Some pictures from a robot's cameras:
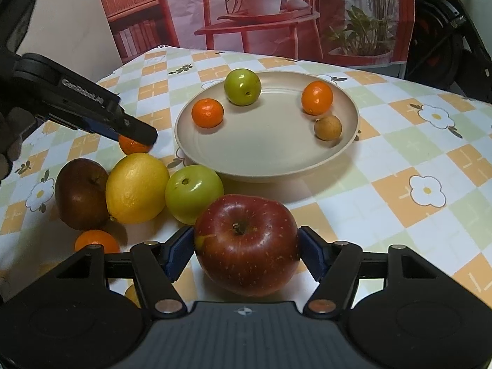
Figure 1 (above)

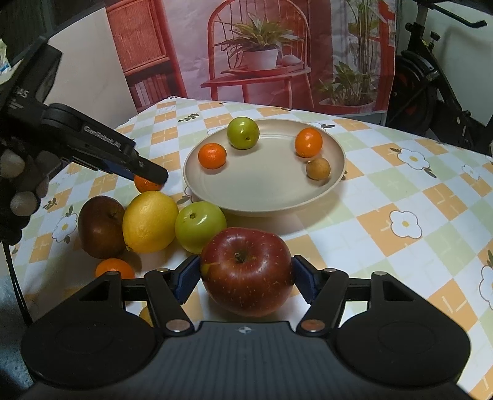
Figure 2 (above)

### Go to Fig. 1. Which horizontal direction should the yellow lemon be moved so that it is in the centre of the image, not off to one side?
Right

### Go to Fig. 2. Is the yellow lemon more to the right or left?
Left

